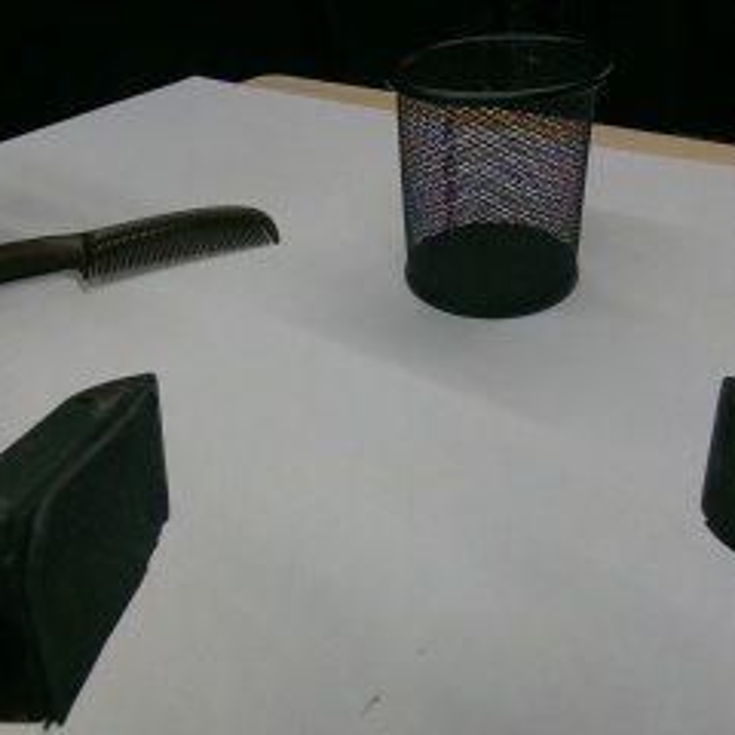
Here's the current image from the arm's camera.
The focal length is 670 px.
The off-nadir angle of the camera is 51°.
